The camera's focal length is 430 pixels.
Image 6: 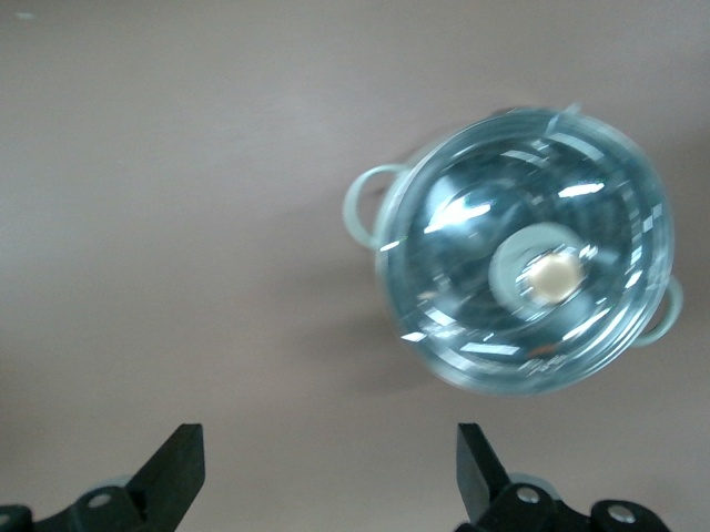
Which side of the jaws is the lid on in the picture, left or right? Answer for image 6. right
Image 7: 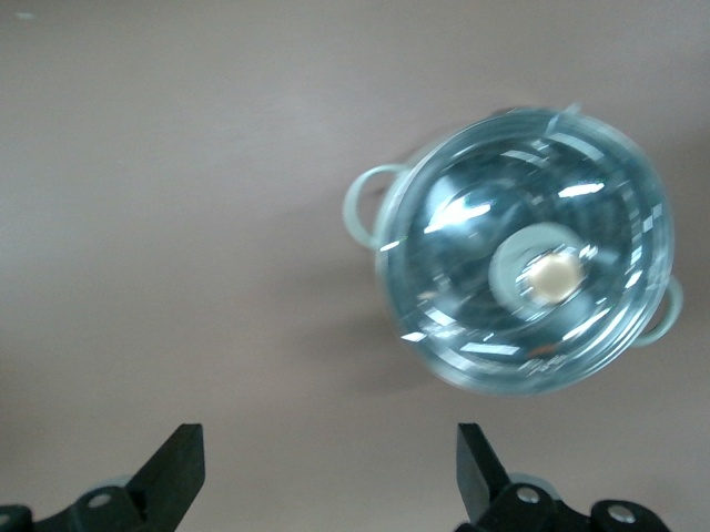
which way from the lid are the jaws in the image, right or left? left
